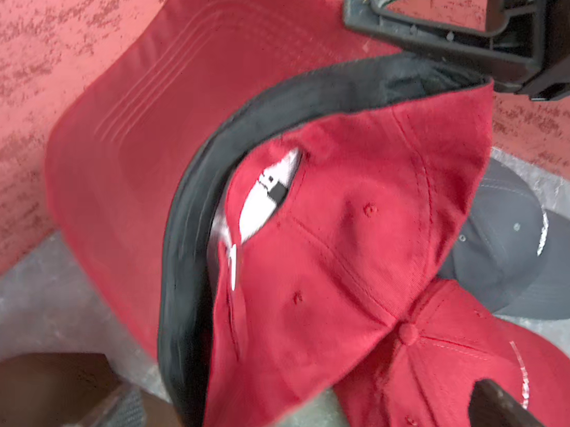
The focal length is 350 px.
[INFO] fingertips to the cap at (525, 258): 14.1 inches.
